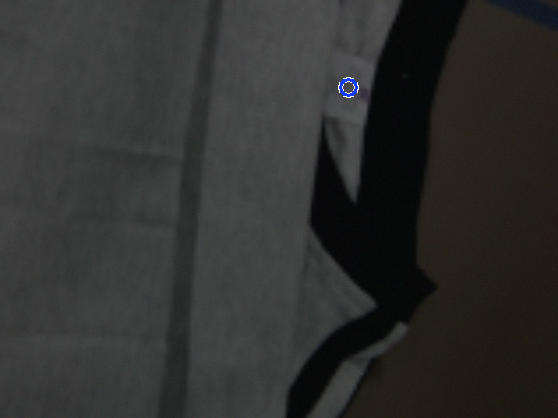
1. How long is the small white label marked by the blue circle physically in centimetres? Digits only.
2.5
